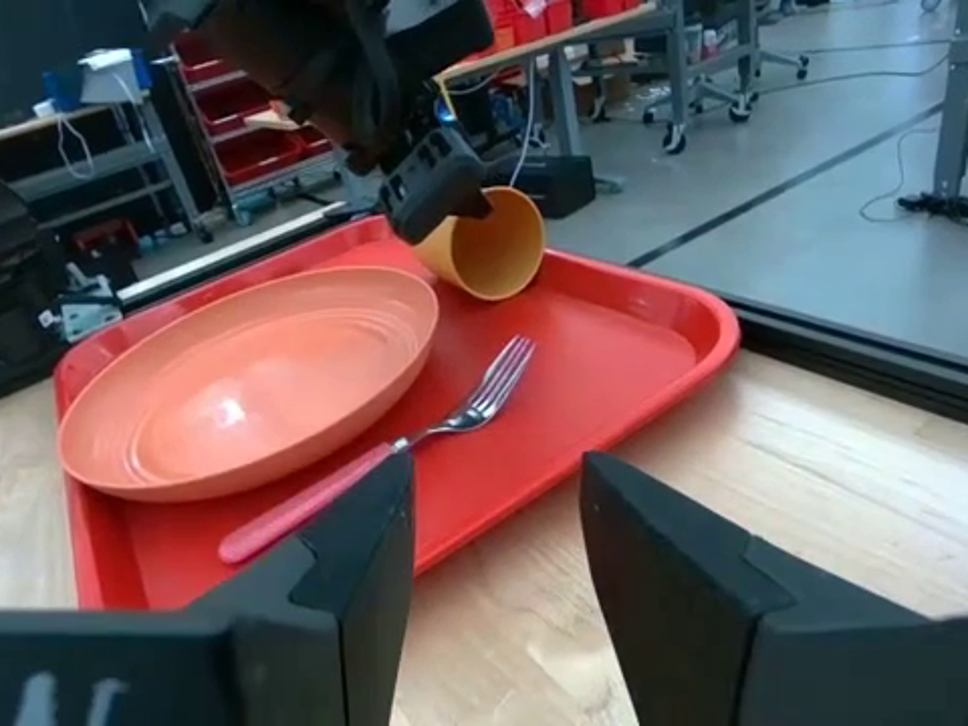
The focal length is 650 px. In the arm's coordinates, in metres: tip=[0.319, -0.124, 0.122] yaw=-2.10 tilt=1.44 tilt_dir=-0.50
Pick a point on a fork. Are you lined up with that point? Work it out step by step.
Fork: at (253, 537)
Spot straight below the gripper: below the picture
Gap right in the picture ≈ -0.129 m
Gap up in the picture ≈ 0.143 m
Picture right, in the arm's axes = (cos(yaw), sin(yaw)) = (cos(-2.10), sin(-2.10)) = (-0.505, -0.863)
Picture up, in the arm's axes = (-sin(yaw), cos(yaw)) = (0.863, -0.505)
Move = gap right × picture right + gap up × picture up = -0.129 × (-0.505, -0.863) + 0.143 × (0.863, -0.505) = (0.189, 0.039) m
Goal = tip + move = (0.319, -0.124) + (0.189, 0.039) = (0.508, -0.085) m
Distance to move = √(0.189² + 0.039²) = 0.193 m
Lined up (within 0.02 m)? 0.193 ≥ 0.02, so no
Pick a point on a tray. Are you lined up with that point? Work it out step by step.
Tray: at (634, 333)
Spot straight below the gripper: below the picture
Gap right in the picture ≈ 0.081 m
Gap up in the picture ≈ 0.264 m
Picture right, in the arm's axes = (cos(yaw), sin(yaw)) = (cos(-2.10), sin(-2.10)) = (-0.505, -0.863)
Picture up, in the arm's axes = (-sin(yaw), cos(yaw)) = (0.863, -0.505)
Move = gap right × picture right + gap up × picture up = 0.081 × (-0.505, -0.863) + 0.264 × (0.863, -0.505) = (0.187, -0.203) m
Goal = tip + move = (0.319, -0.124) + (0.187, -0.203) = (0.506, -0.327) m
Distance to move = √(0.187² + (-0.203)²) = 0.276 m
Lined up (within 0.02 m)? 0.276 ≥ 0.02, so no
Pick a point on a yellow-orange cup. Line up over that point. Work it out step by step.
Yellow-orange cup: at (480, 253)
Spot straight below the gripper: below the picture
Gap right in the picture ≈ 0.002 m
Gap up in the picture ≈ 0.382 m
Picture right, in the arm's axes = (cos(yaw), sin(yaw)) = (cos(-2.10), sin(-2.10)) = (-0.505, -0.863)
Picture up, in the arm's axes = (-sin(yaw), cos(yaw)) = (0.863, -0.505)
Move = gap right × picture right + gap up × picture up = 0.002 × (-0.505, -0.863) + 0.382 × (0.863, -0.505) = (0.329, -0.195) m
Goal = tip + move = (0.319, -0.124) + (0.329, -0.195) = (0.648, -0.319) m
Distance to move = √(0.329² + (-0.195)²) = 0.382 m
Lined up already (within 0.02 m)? 0.382 ≥ 0.02, so no
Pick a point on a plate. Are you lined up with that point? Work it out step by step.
Plate: at (271, 374)
Spot straight below the gripper: below the picture
Gap right in the picture ≈ -0.159 m
Gap up in the picture ≈ 0.313 m
Picture right, in the arm's axes = (cos(yaw), sin(yaw)) = (cos(-2.10), sin(-2.10)) = (-0.505, -0.863)
Picture up, in the arm's axes = (-sin(yaw), cos(yaw)) = (0.863, -0.505)
Move = gap right × picture right + gap up × picture up = -0.159 × (-0.505, -0.863) + 0.313 × (0.863, -0.505) = (0.350, -0.021) m
Goal = tip + move = (0.319, -0.124) + (0.350, -0.021) = (0.669, -0.145) m
Distance to move = √(0.350² + (-0.021)²) = 0.351 m
Lined up (within 0.02 m)? 0.351 ≥ 0.02, so no
